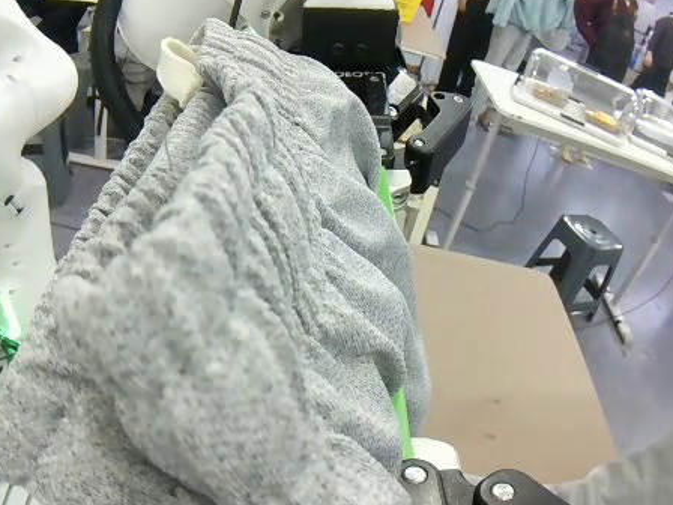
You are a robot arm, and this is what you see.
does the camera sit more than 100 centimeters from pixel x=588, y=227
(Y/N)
Y

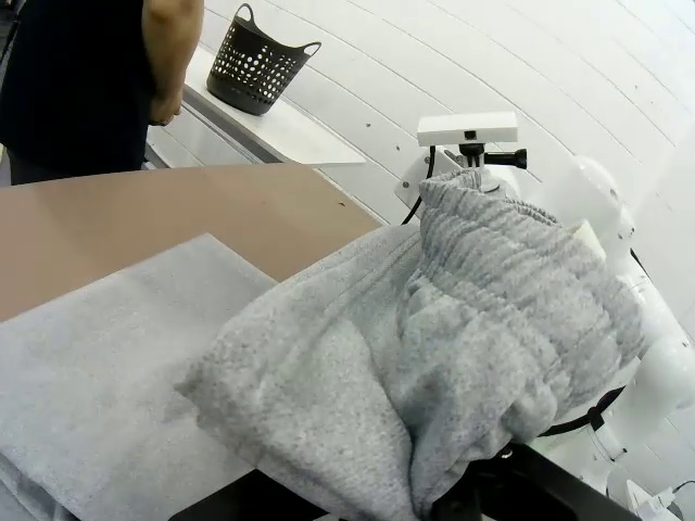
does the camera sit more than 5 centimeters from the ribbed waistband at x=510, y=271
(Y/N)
Y

